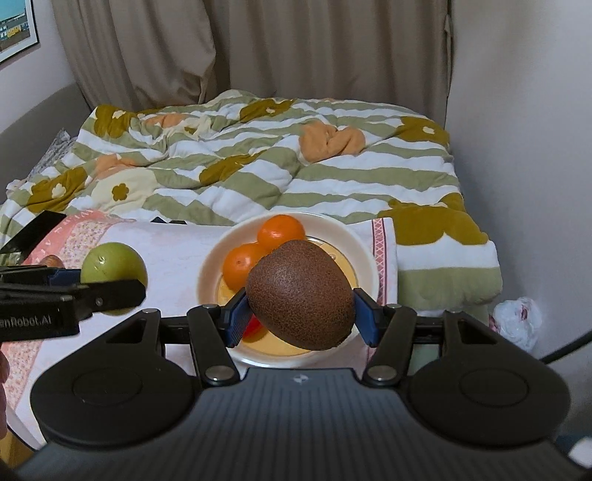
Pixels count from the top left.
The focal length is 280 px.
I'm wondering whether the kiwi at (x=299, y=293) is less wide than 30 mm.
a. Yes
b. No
b. No
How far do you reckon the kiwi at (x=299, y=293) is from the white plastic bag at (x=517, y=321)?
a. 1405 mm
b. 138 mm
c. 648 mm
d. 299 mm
c. 648 mm
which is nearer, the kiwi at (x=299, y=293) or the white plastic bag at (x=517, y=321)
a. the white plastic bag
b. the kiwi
b. the kiwi
